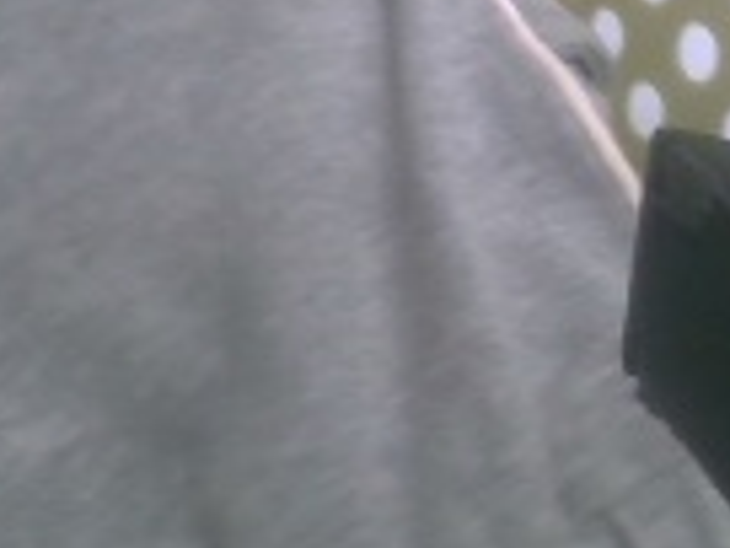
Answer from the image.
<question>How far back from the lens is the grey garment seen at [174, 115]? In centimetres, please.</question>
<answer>Approx. 19.0 centimetres.</answer>
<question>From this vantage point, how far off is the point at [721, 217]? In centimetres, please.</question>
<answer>Approx. 9.4 centimetres.</answer>
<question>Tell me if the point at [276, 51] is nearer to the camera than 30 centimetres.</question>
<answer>Yes.</answer>
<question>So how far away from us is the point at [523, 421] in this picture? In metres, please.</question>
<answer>Approx. 0.171 metres.</answer>
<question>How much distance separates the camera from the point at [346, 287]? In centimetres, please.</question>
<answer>Approx. 18.0 centimetres.</answer>
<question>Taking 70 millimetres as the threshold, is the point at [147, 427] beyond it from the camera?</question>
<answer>Yes.</answer>
